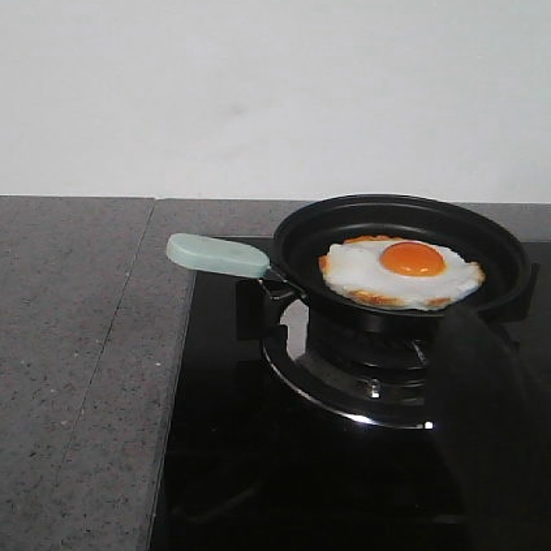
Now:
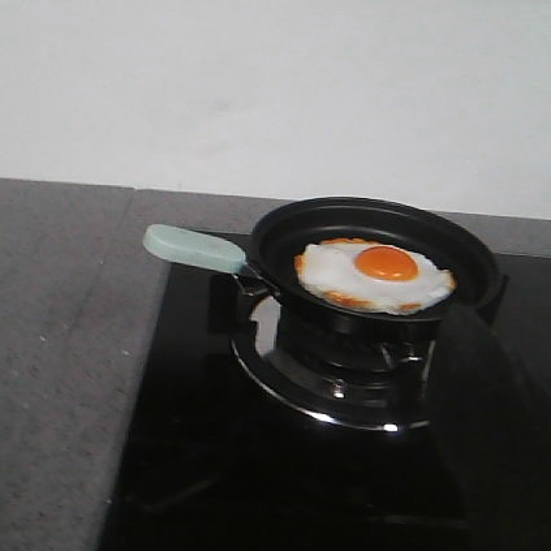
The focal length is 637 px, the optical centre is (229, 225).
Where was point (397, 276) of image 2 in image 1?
[425, 271]
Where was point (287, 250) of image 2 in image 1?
[311, 252]
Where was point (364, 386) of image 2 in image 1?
[399, 384]
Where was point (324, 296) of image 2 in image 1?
[351, 296]
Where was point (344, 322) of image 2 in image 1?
[373, 321]
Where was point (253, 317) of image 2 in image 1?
[282, 321]
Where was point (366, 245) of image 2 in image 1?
[390, 242]
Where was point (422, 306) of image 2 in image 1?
[452, 300]
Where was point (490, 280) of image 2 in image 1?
[519, 270]
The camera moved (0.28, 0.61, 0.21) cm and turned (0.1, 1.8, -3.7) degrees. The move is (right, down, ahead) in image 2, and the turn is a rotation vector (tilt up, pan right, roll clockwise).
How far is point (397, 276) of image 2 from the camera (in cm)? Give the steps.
In image 1: (425, 271)
Lens distortion: small
Without the rotation = (425, 271) rotated by (-0.1, -1.8, 3.7) degrees = (400, 283)
Shift in y = 283 − 276 = 7 px, too small to triangulate
Depth by eye ≈ 43.2 cm
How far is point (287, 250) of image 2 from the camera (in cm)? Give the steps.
In image 1: (311, 252)
Lens distortion: small
Without the rotation = (311, 252) rotated by (-0.1, -1.8, 3.7) degrees = (289, 258)
Shift in y = 258 − 250 = 8 px, too small to triangulate
Depth by eye ≈ 47.5 cm
